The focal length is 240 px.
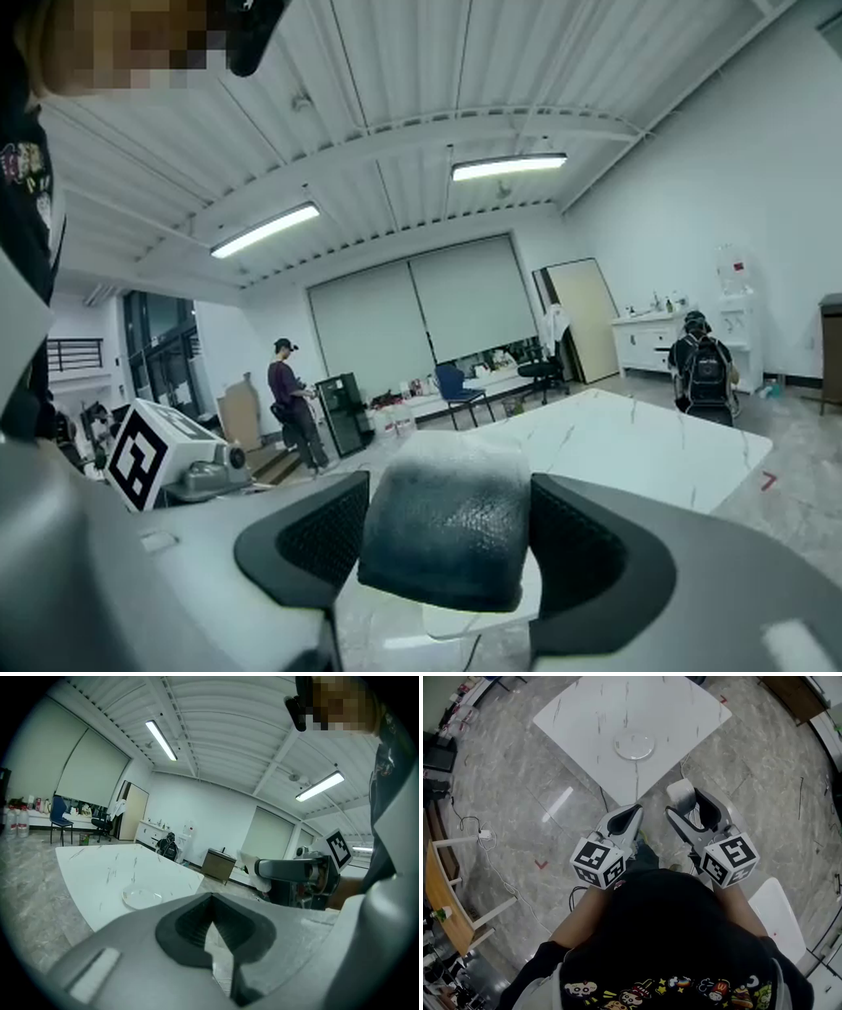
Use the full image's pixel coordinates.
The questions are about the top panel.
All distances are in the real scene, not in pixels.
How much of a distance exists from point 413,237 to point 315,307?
2.019 metres

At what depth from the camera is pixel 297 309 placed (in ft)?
12.986

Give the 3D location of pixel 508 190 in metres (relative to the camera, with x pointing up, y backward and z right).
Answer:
(1.696, -2.501, 0.962)

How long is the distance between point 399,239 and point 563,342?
302.4 cm

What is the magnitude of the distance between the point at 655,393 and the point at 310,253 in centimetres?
489.9

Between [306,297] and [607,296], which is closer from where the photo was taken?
[607,296]

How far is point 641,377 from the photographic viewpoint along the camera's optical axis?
2.300 m

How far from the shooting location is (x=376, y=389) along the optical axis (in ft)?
13.144

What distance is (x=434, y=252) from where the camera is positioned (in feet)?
13.204

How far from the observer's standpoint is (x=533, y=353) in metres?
3.647

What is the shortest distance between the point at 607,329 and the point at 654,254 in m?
1.266

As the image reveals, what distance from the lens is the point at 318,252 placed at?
147.07 inches

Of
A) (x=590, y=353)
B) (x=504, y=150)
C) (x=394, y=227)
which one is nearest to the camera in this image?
(x=504, y=150)

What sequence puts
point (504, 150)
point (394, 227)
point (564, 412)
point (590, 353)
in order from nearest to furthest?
point (564, 412)
point (504, 150)
point (590, 353)
point (394, 227)

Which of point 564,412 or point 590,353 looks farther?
point 590,353

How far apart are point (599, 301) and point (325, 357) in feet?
14.807

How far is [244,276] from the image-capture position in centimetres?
357.6

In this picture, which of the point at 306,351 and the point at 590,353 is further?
the point at 306,351

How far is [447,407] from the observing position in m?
3.637

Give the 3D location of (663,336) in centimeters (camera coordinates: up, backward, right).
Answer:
(6.1, -185.0, 254.6)

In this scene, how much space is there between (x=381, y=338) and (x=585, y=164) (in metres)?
3.982

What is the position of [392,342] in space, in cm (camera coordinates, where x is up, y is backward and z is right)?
(-10.3, -402.9, -46.6)

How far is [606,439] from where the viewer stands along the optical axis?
48.8cm
